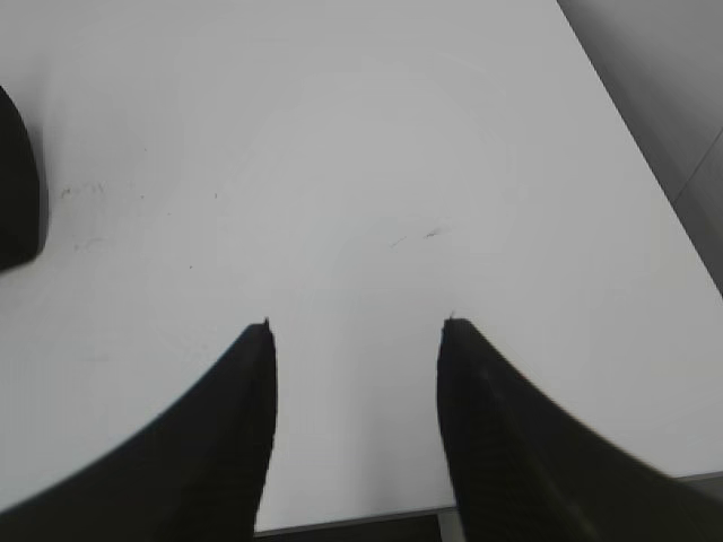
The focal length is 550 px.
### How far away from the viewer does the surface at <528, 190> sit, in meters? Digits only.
0.419

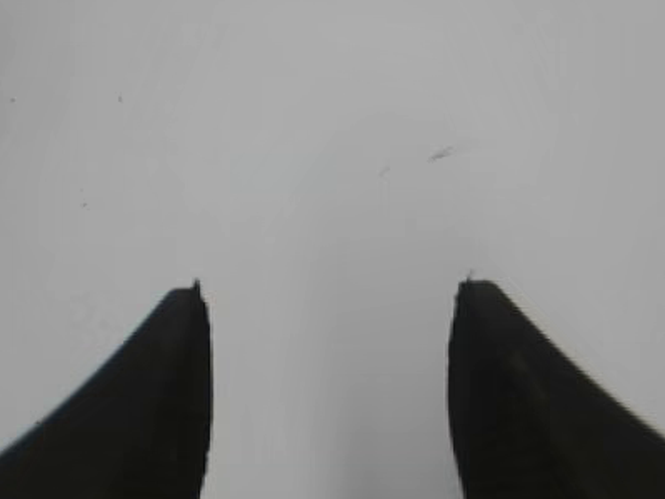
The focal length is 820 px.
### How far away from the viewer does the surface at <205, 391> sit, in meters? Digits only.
0.117

